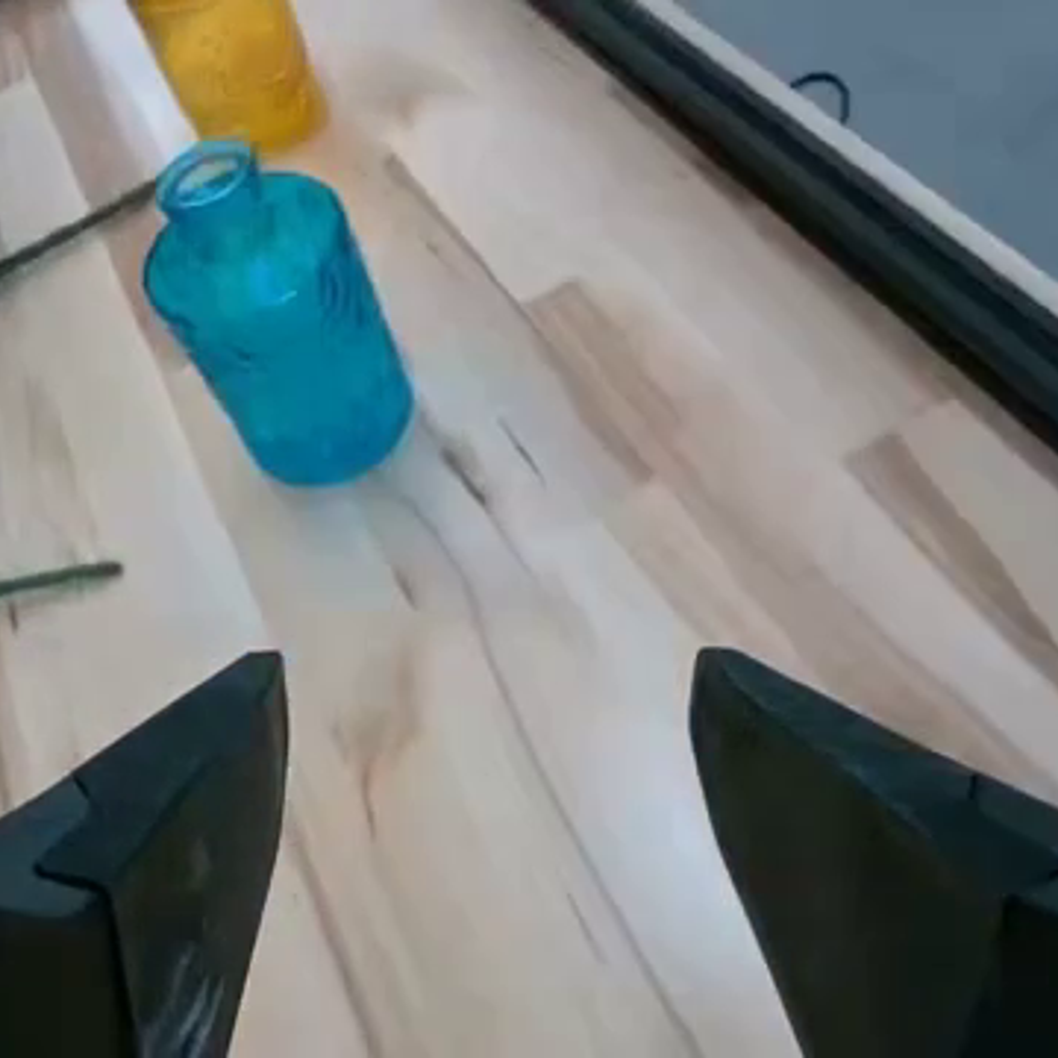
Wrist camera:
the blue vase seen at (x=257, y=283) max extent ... 114 mm
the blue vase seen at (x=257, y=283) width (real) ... 59 mm
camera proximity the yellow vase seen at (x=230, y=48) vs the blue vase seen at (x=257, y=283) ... the blue vase
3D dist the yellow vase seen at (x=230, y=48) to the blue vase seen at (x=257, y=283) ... 191 mm
